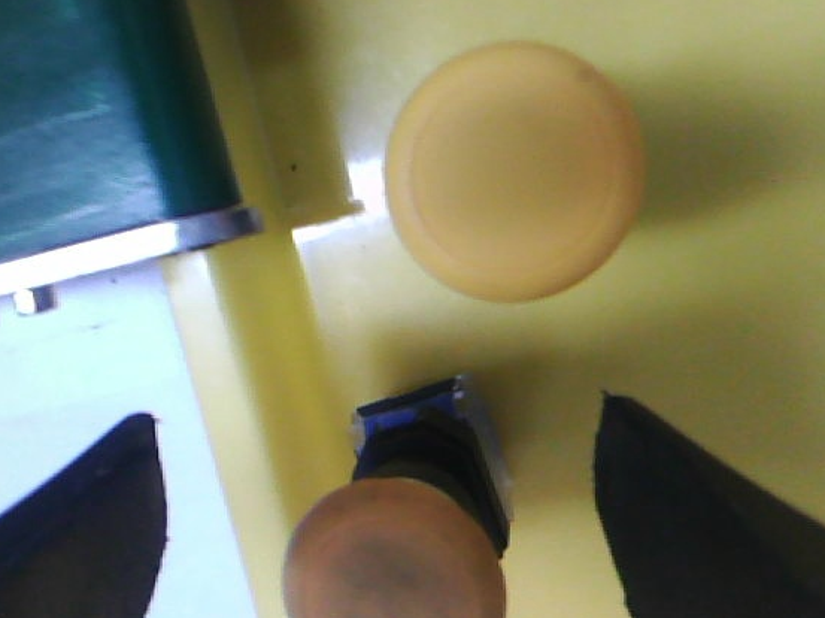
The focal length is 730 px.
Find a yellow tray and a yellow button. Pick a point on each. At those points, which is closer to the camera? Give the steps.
Yellow tray: pixel (716, 320), depth ≈ 18.3 cm
Yellow button: pixel (515, 167), depth ≈ 11.1 cm
Comparison: 11.1 < 18.3
Answer: yellow button
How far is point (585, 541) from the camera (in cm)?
19.3
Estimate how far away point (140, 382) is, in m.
0.21
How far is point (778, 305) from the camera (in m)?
0.18
